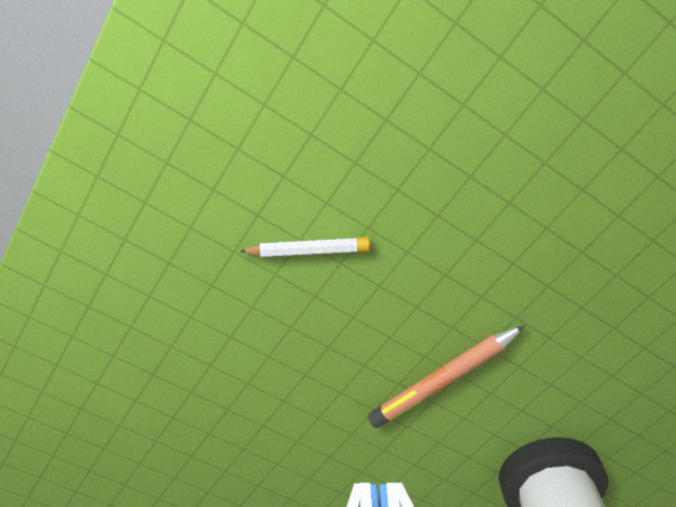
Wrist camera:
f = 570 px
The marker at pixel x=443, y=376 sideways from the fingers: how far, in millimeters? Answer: Roughly 72 millimeters to the right.
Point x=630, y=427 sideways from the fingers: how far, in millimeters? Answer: Roughly 238 millimeters to the right.
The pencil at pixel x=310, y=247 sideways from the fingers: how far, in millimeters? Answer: Roughly 29 millimeters to the left.
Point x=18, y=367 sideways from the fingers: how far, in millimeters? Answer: Roughly 264 millimeters to the left.
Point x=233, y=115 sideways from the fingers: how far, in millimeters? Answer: Roughly 74 millimeters to the left.
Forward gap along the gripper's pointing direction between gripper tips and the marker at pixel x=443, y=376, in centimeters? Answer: 24.6 centimeters in the pointing direction.
